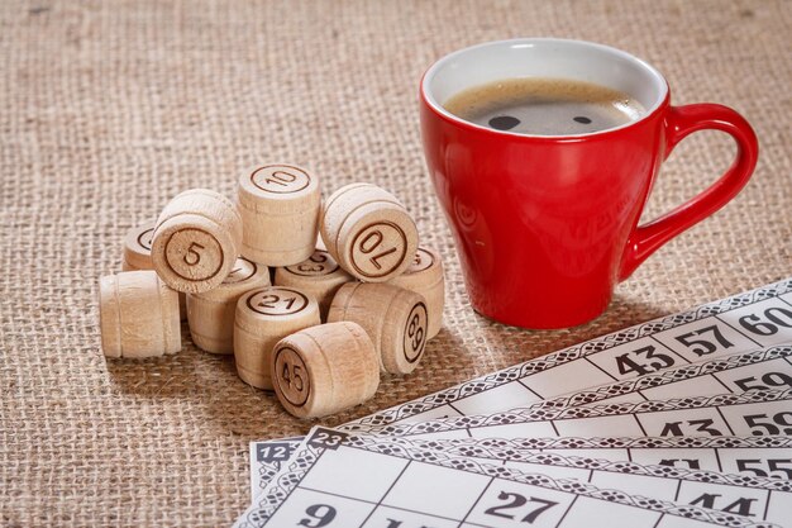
(1) How wide is the red coffee cup @ (562, 182) from the gripper's point of view in millimeters? Roughly is fine. Just the number.
Solution: 74
(2) Find the true width of the wooden lotto barrel @ (325, 369). Measure in millimeters. Roughly is fine. Just the number.
Solution: 20
(3) What's the minimum gripper opening that fits around the barrel with number 10 @ (278, 214) in millimeters? Roughly is fine. Just the number.
Solution: 19
(4) How far away from the viewer does the red coffee cup @ (562, 182) sit in millimeters? Roughly is fine. Just the number.
Solution: 431
